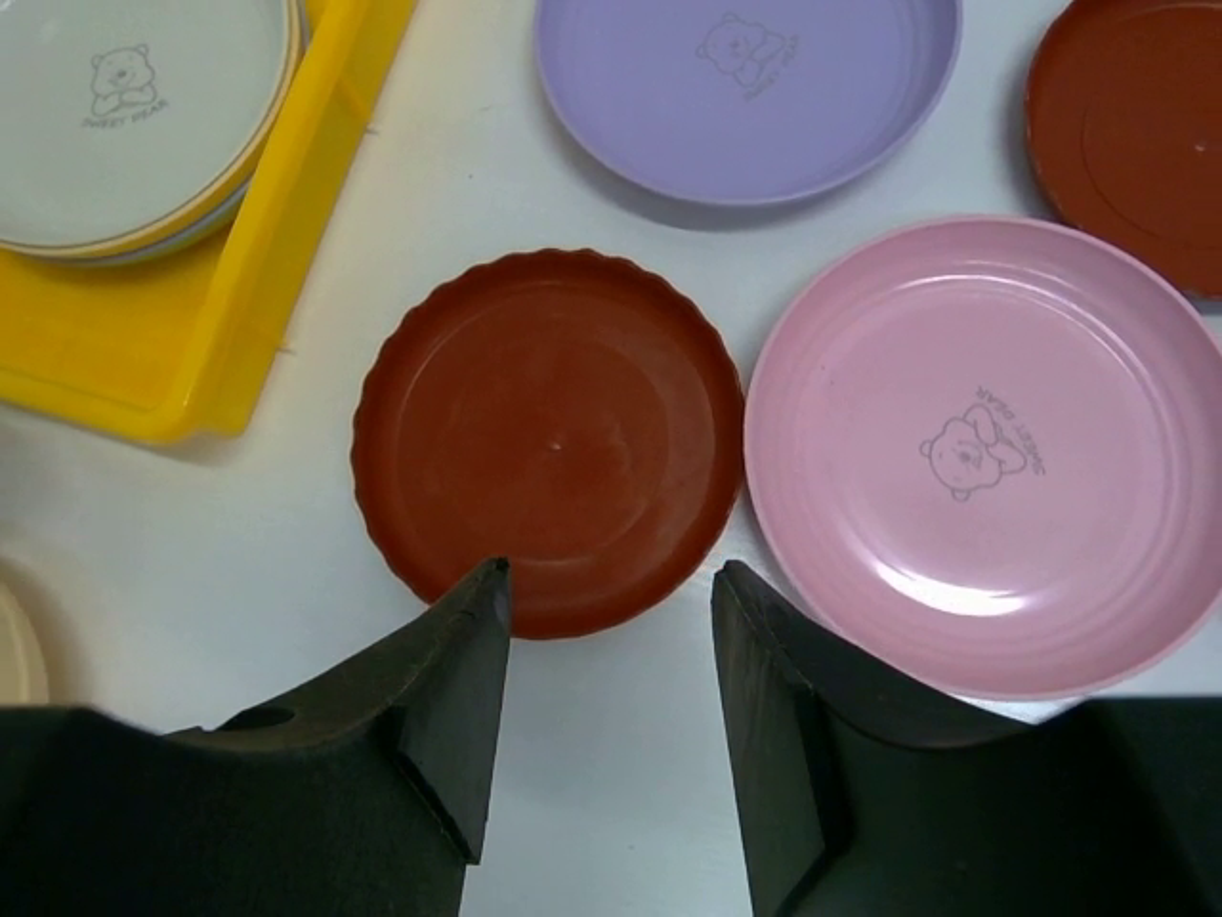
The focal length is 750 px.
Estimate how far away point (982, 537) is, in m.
0.313
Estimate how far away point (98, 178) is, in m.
0.370
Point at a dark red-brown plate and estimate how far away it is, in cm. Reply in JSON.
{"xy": [548, 425], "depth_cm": 33.8}
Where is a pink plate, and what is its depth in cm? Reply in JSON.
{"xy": [986, 400], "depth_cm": 32.6}
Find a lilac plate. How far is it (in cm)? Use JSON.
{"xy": [728, 104], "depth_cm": 36.7}
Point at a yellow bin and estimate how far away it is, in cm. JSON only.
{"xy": [155, 352], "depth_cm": 36.6}
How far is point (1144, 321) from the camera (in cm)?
31.8
